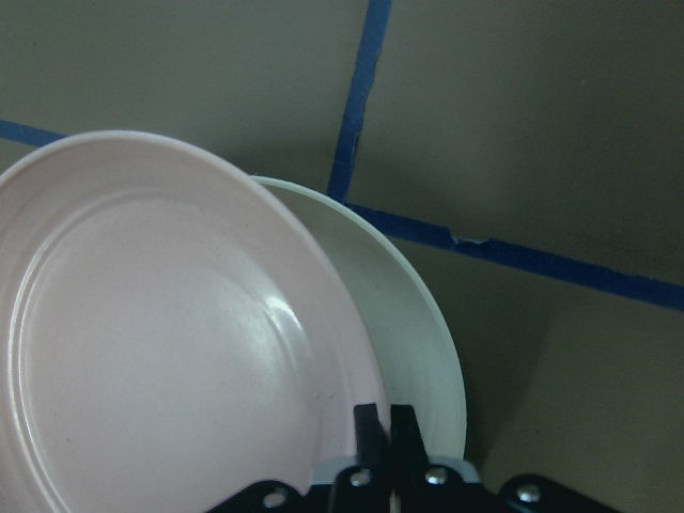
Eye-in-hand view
[request] Tell me whether the spot at 150,463 is closer to the camera than the spot at 188,39.
[reply] yes
[request] Tell me whether the spot at 285,391 is closer to the camera than the spot at 236,34.
[reply] yes
[request] please estimate depth for the spot at 669,113
Round it.
[reply] 19 centimeters
[request] Report the depth value at the spot at 114,425. Round it.
[reply] 20 centimeters
